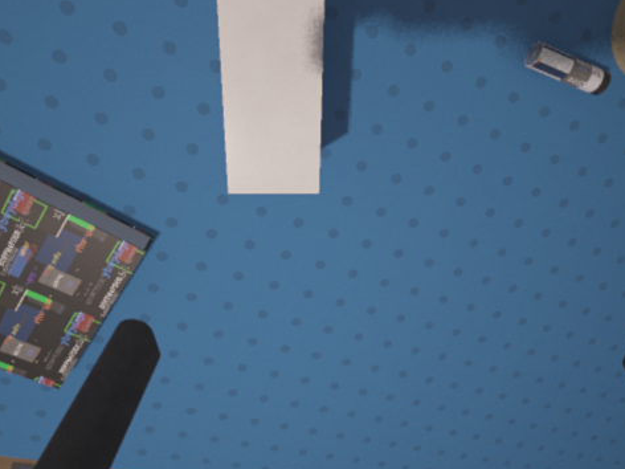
### delta depth the book at (x=20, y=264) vs the block at (x=270, y=48)?
[A] 44.9 centimetres
[B] 10.3 centimetres
[C] 16.9 centimetres
[D] 27.5 centimetres
[B]

### delta depth the point at (x=591, y=240) vs the battery at (x=567, y=69)?
[A] 8.5 centimetres
[B] 1.6 centimetres
[C] 4.9 centimetres
[D] 2.8 centimetres
[A]

### delta depth the point at (x=462, y=333) vs the point at (x=340, y=3)?
[A] 9.0 centimetres
[B] 12.8 centimetres
[C] 18.1 centimetres
[B]

### What's the camera's distance to the point at (x=556, y=213)?
[A] 82.0 centimetres
[B] 176.3 centimetres
[C] 379.2 centimetres
[D] 38.1 centimetres
[D]

### Depth estimate for the point at (x=368, y=301), please.
[A] 65.7 centimetres
[B] 24.9 centimetres
[C] 106.7 centimetres
[D] 40.5 centimetres
[D]

